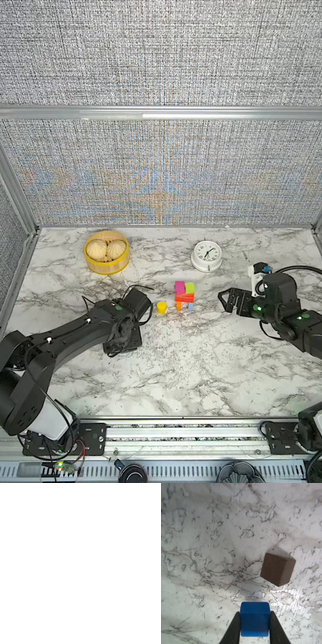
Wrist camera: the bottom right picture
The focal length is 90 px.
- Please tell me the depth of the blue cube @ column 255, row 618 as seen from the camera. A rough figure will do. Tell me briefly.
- About 8 centimetres.
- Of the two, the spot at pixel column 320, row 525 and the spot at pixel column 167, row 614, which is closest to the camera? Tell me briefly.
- That would be the spot at pixel column 320, row 525.
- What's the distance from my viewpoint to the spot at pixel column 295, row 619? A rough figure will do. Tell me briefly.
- Around 12 centimetres.
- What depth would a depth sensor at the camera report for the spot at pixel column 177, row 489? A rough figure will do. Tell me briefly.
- Close to 10 centimetres.
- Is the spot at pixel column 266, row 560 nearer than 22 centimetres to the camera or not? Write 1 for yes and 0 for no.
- 1
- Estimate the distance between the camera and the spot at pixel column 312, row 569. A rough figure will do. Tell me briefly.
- The depth is 10 centimetres.
